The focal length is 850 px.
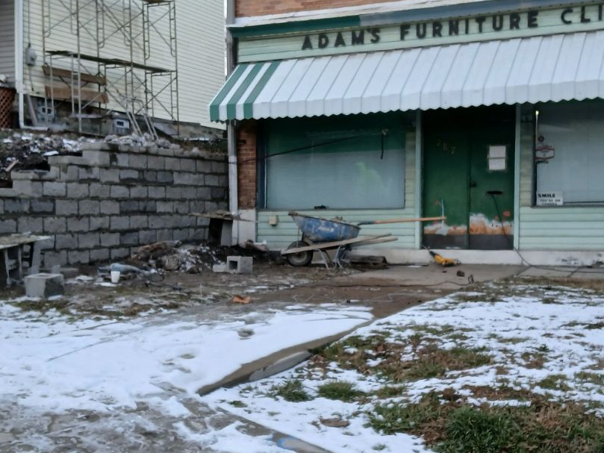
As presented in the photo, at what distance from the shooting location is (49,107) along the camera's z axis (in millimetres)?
19614

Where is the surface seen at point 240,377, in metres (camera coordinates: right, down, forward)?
(-0.41, 1.01, 5.65)

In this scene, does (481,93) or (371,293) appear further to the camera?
(481,93)

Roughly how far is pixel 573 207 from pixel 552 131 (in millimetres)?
1127

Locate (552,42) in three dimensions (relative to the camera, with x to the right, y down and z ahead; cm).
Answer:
(350, -256, 1181)

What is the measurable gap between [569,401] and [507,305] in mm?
3194

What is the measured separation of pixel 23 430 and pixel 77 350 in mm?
1818

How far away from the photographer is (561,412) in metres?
4.56

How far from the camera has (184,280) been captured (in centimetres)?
1051

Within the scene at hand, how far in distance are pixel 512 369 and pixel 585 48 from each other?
740cm

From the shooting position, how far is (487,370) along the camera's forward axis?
5431 millimetres

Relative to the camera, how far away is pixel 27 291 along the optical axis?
8.63 metres

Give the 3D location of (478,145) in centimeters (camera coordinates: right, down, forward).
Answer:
(266, -122, 1278)

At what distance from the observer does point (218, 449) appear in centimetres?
440

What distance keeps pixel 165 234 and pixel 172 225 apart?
251mm

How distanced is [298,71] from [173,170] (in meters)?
2.48

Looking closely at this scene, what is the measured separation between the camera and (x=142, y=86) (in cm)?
2239

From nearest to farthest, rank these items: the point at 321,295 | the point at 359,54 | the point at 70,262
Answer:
1. the point at 321,295
2. the point at 70,262
3. the point at 359,54

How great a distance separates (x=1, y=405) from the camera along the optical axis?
5026 millimetres

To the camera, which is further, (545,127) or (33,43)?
(33,43)

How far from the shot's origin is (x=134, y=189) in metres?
12.1

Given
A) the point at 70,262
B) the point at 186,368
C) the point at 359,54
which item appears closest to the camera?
the point at 186,368

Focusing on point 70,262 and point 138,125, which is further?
point 138,125
